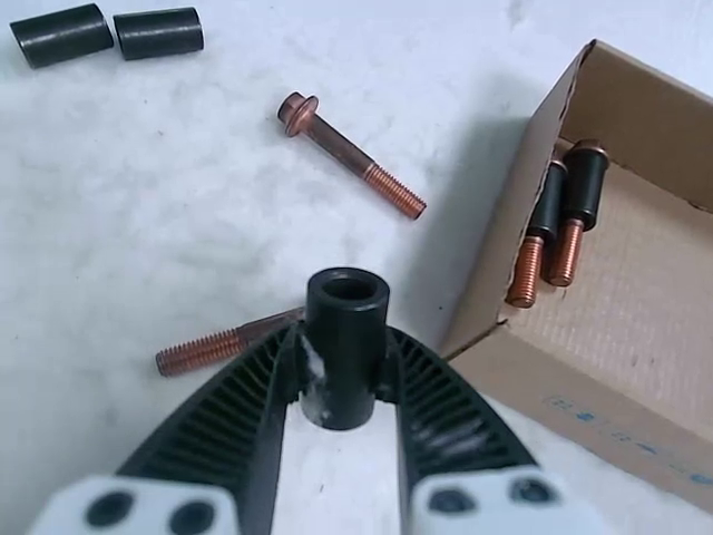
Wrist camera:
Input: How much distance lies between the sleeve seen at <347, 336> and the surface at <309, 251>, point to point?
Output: Around 3.5 in, point to point.
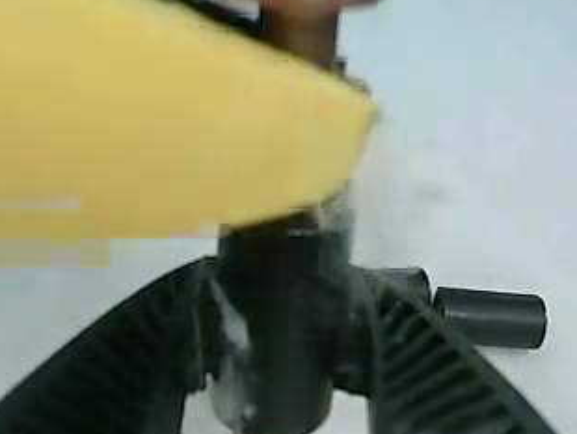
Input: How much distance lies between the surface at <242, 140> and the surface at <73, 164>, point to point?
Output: Around 0.7 in, point to point.
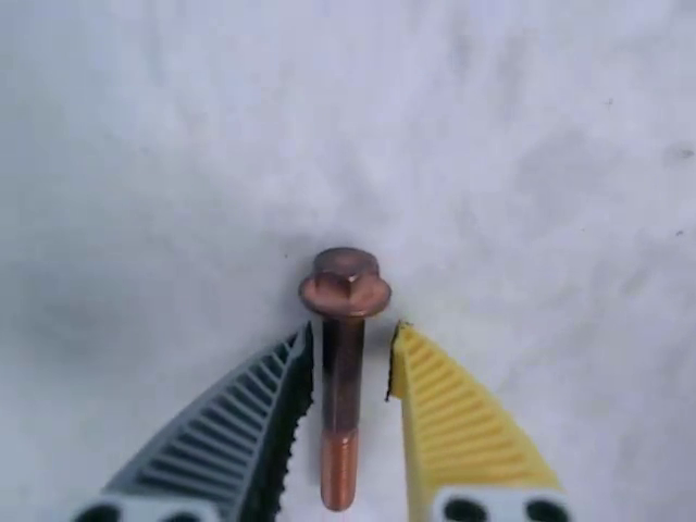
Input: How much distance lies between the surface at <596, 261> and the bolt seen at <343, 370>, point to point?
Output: Around 2.6 in, point to point.
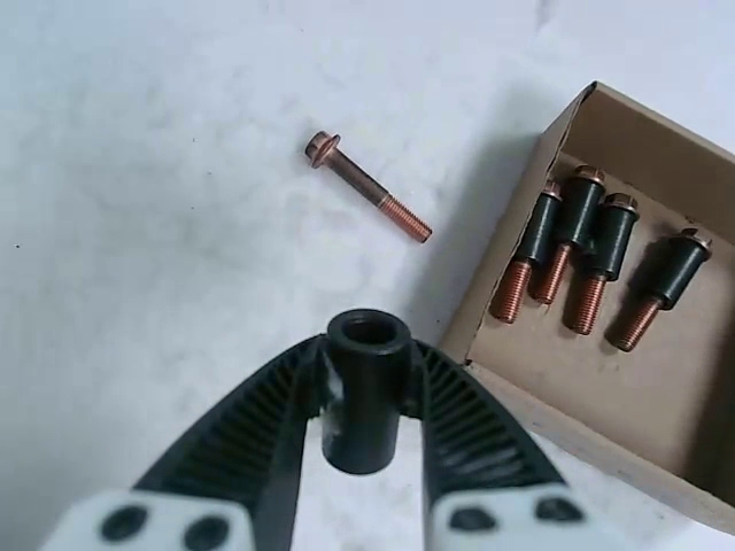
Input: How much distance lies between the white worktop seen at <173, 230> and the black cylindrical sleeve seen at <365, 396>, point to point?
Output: Around 6.5 in, point to point.
